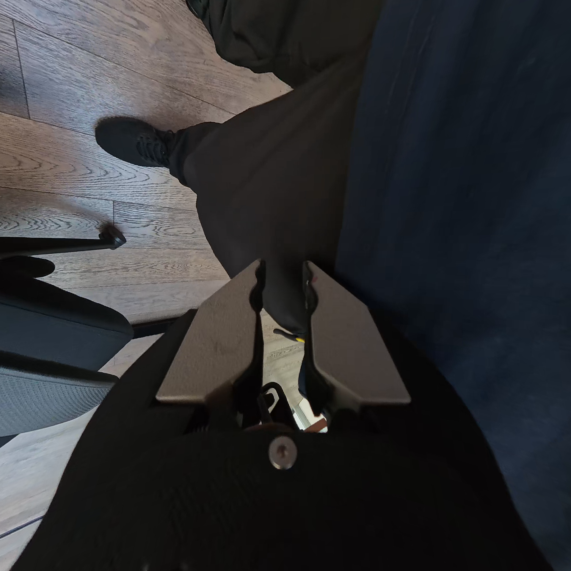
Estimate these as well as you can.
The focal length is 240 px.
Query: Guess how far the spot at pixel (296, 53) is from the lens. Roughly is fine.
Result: ~38 cm
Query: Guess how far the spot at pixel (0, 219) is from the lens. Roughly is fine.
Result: ~62 cm
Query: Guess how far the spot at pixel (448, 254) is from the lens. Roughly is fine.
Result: ~8 cm
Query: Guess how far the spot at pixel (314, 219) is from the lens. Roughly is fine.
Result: ~14 cm
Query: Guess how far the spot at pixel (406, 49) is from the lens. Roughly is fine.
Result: ~8 cm
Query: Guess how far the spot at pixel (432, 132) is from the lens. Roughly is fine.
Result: ~8 cm
